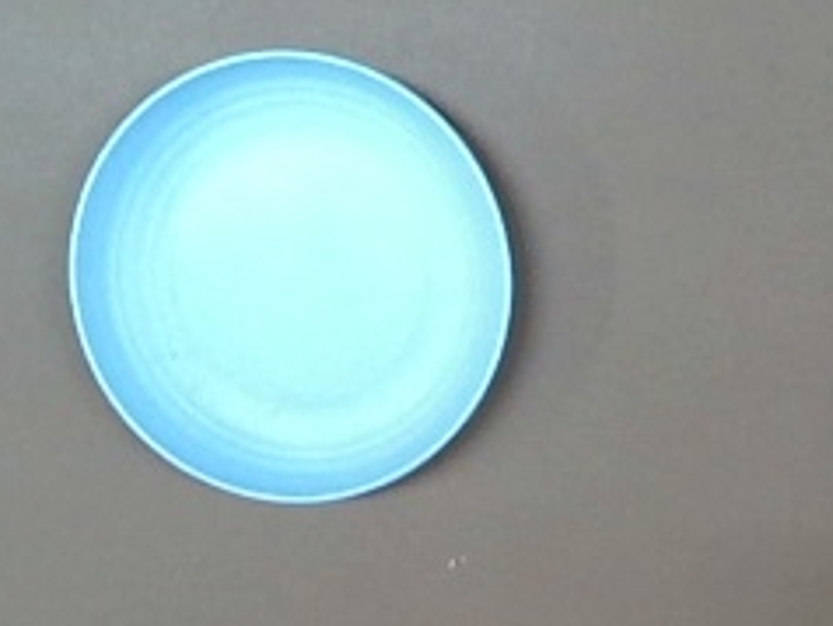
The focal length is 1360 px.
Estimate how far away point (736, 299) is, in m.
0.616
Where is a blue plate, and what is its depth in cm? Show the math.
Pixel: (292, 260)
Opposite edges: (290, 54), (290, 501)
Size in pixels = 501 − 54 = 447 px
True size ≈ 20.0 cm
Depth = focal length × true size ÷ size in pixels = 1360 × 20.0 ÷ 447 = 60.9 cm
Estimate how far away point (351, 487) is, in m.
0.620
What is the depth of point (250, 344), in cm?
62.5
